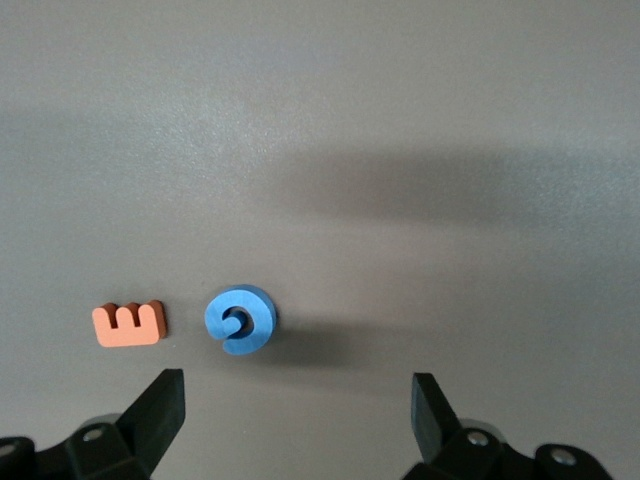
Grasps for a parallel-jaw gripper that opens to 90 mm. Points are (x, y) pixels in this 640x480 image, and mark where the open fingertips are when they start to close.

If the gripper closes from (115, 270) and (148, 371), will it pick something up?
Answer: Yes

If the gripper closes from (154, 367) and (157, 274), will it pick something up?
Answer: Yes

